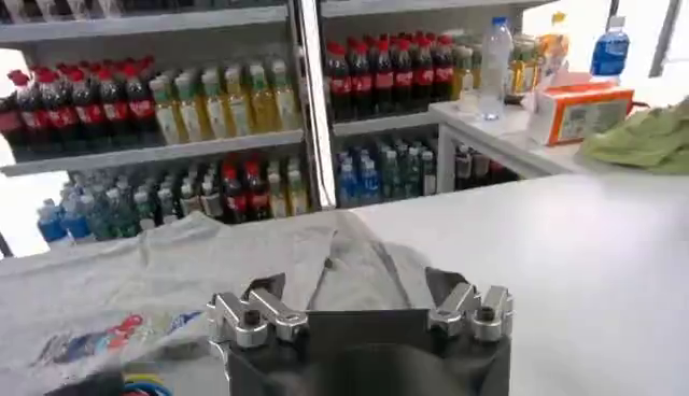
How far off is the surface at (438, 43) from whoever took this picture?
1159 mm
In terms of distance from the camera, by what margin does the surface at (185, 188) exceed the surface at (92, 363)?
888 mm
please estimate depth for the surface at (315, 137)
1056 mm
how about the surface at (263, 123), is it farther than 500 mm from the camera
Yep
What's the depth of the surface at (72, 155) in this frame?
1045 mm
